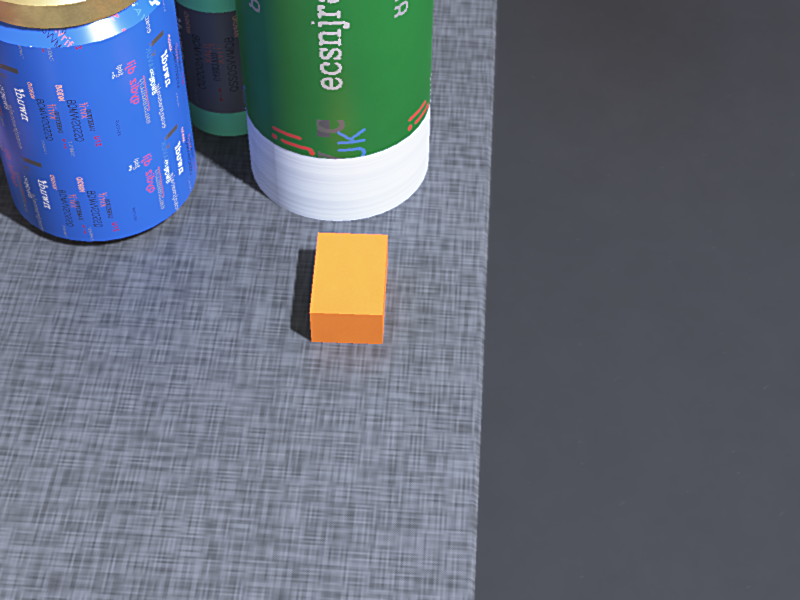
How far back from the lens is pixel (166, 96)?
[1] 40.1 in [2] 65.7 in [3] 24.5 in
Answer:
3
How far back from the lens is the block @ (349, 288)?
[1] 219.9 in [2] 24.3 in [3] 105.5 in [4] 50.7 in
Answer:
2
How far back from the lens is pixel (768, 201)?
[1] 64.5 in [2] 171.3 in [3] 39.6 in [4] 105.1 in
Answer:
1
